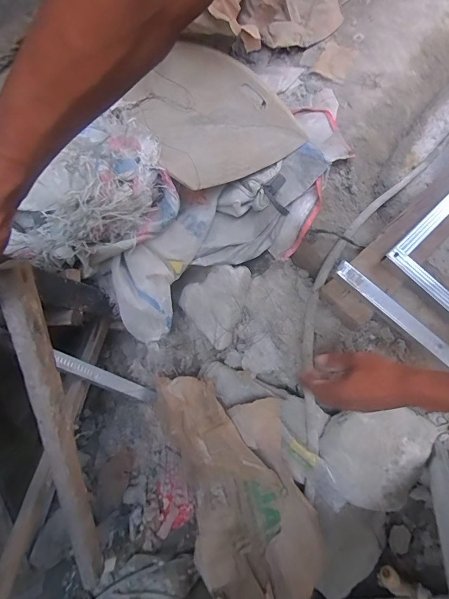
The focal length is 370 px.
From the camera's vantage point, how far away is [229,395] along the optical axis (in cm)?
77.1

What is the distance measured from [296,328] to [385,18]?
0.982m

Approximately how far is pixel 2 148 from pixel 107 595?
93.0 centimetres

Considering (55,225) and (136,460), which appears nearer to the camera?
(55,225)

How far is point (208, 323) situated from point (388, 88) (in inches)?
30.67

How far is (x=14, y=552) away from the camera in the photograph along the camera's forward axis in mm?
587

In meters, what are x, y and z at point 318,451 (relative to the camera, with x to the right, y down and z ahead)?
(0.166, 0.258, 0.643)

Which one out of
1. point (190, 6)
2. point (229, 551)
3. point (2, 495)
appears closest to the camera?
point (190, 6)

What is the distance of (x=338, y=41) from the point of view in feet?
3.211

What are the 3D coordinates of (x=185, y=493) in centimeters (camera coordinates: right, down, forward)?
(-8.1, 42.5, 86.7)

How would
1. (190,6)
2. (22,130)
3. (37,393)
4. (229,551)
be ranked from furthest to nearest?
(229,551) → (37,393) → (22,130) → (190,6)

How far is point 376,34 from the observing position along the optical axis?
3.162 ft

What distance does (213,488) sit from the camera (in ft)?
2.543

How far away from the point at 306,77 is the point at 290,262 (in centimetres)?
55.4

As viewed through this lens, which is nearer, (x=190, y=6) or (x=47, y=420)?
(x=190, y=6)

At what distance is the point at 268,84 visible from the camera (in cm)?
90.6

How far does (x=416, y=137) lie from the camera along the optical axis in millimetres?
1054

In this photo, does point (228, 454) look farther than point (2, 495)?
No

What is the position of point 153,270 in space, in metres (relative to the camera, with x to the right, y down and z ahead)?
(-0.124, -0.056, 0.668)

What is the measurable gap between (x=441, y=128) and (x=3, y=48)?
1.340m

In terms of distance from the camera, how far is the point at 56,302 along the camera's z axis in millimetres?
582

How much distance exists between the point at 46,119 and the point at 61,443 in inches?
17.86

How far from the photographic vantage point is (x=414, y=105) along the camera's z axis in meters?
0.935
